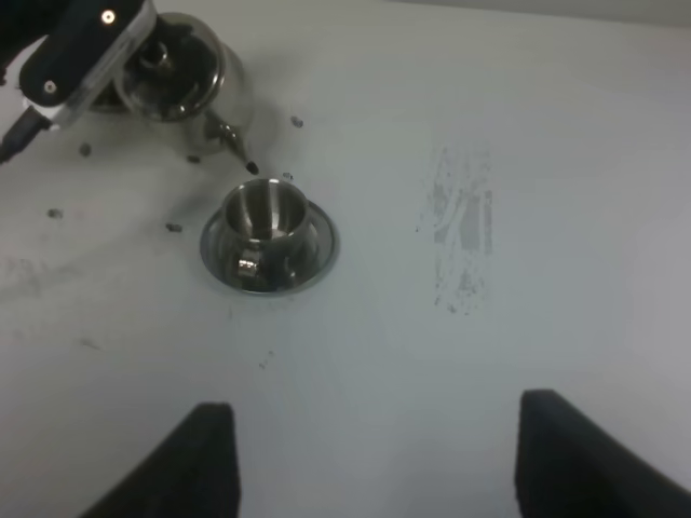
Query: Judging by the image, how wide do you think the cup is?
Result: Approximately 53 millimeters.
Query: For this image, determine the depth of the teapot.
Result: Approximately 385 millimeters.
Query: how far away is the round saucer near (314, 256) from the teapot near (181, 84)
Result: Approximately 142 millimeters.
